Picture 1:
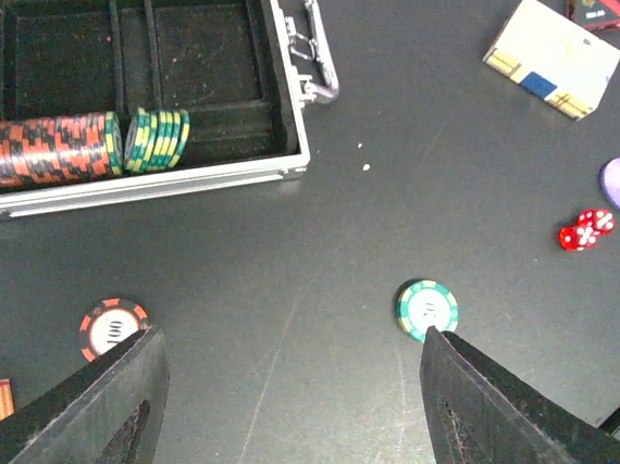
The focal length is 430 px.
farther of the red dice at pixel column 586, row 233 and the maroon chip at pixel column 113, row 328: the red dice
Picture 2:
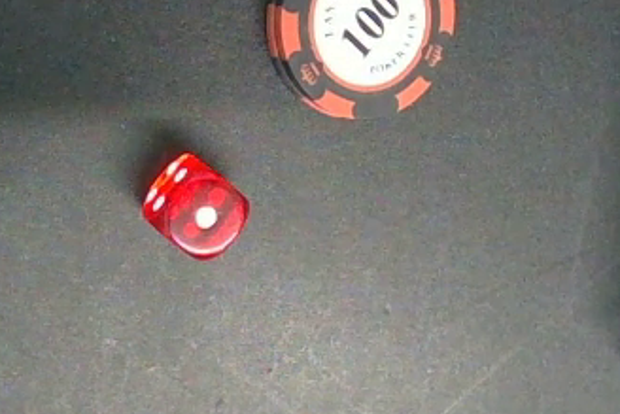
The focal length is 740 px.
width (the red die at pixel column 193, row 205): 0.02m
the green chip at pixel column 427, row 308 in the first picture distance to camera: 0.28m
